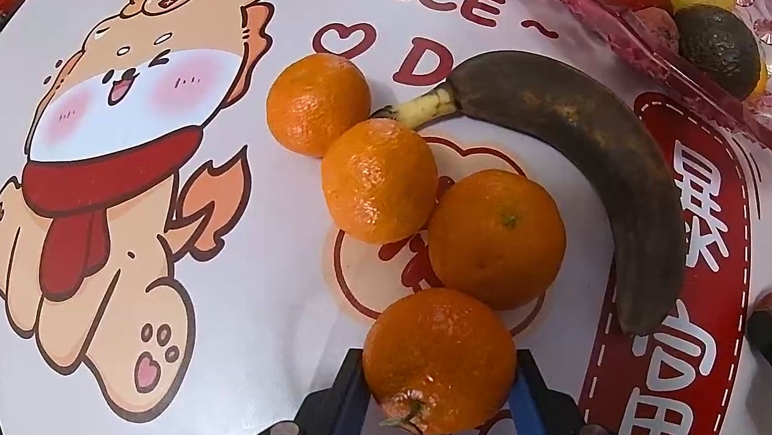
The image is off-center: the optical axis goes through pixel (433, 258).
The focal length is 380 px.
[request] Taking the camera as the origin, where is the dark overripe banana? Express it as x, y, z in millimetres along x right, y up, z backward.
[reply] [35, 66, -135]
